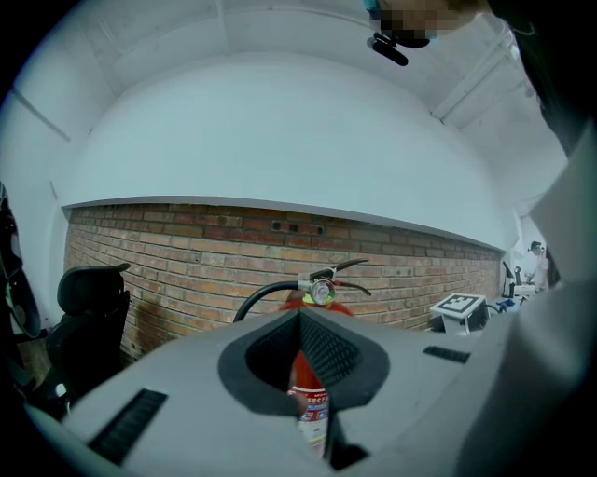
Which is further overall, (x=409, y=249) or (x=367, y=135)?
(x=409, y=249)

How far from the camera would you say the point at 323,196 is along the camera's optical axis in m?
0.496

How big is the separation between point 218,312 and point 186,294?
0.175m

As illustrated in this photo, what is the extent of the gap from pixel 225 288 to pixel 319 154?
0.677 meters

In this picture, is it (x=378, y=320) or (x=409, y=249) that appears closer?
(x=378, y=320)

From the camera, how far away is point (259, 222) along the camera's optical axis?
604mm

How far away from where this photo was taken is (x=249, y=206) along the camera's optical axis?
535 mm

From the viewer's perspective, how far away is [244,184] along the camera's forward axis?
467mm

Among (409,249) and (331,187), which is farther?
(409,249)

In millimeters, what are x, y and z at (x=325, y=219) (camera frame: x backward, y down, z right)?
(-644, -91, 123)

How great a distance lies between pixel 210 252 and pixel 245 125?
1.914ft

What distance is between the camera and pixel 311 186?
0.494 meters

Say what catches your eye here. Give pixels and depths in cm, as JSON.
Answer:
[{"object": "extinguisher", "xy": [317, 297], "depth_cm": 19.3}]

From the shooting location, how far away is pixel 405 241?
0.692 metres

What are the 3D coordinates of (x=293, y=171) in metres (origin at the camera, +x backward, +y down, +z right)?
(-0.492, -0.249, -0.019)

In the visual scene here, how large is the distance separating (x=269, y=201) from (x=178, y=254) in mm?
496

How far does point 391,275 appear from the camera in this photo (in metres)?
0.647

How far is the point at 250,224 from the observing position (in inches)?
23.56
